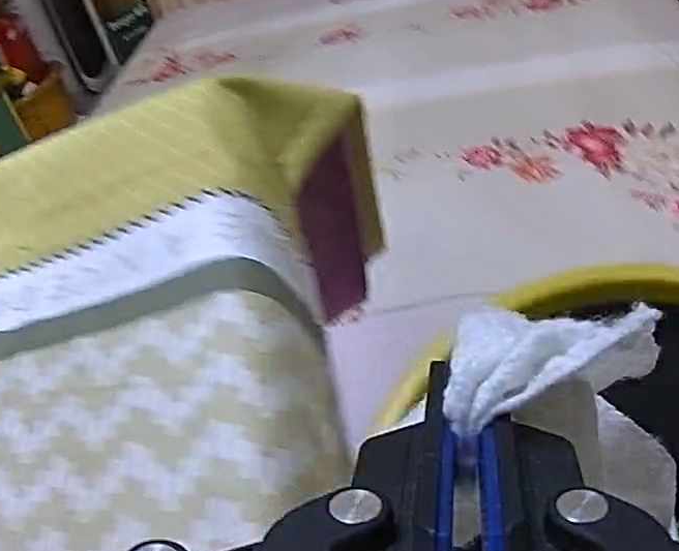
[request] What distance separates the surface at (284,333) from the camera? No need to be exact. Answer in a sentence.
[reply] From the look of it, the surface at (284,333) is 30 cm from the camera.
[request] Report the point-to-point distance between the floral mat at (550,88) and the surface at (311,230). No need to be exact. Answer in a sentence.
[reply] The actual distance between the floral mat at (550,88) and the surface at (311,230) is close to 93 cm.
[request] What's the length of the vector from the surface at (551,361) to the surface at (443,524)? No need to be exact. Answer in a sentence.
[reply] Taking depth into account, the surface at (551,361) and the surface at (443,524) are 4 cm apart.
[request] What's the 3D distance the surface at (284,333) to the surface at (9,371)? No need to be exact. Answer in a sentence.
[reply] The direct distance between the surface at (284,333) and the surface at (9,371) works out to 16 cm.
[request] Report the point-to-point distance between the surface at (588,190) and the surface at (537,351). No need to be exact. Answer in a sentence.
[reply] distance from the surface at (588,190) to the surface at (537,351) is roughly 100 cm
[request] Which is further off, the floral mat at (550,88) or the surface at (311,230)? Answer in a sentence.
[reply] Measured from the camera, the farther of the floral mat at (550,88) and the surface at (311,230) is the floral mat at (550,88).
